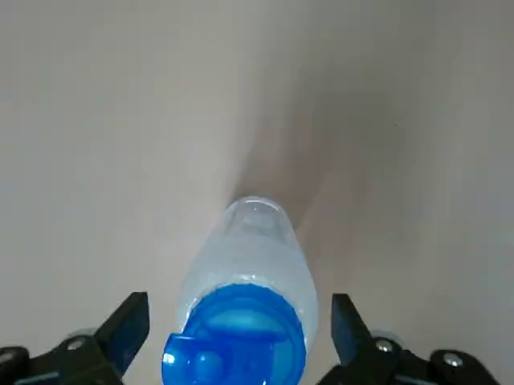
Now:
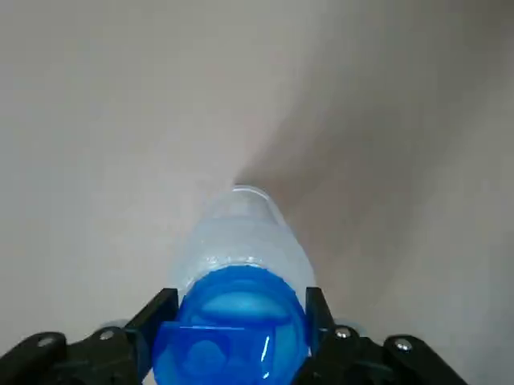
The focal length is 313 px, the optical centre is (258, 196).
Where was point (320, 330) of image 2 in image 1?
on the gripper
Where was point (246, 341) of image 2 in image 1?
moved
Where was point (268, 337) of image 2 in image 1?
moved
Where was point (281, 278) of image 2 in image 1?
moved
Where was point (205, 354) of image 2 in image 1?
moved
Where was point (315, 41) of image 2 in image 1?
out of view
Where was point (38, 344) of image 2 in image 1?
on the gripper
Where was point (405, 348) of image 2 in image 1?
on the gripper
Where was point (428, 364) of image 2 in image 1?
on the gripper
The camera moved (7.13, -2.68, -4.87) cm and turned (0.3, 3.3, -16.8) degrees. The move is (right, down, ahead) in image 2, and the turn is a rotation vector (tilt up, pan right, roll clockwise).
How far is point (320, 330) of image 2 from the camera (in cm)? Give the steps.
Match in image 1: it moves with the camera, so can't triangulate
Depth by eye ~ 10.9 cm
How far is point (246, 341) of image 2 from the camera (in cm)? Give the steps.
Match in image 1: it moved, so can't triangulate
Depth by eye ~ 12.9 cm
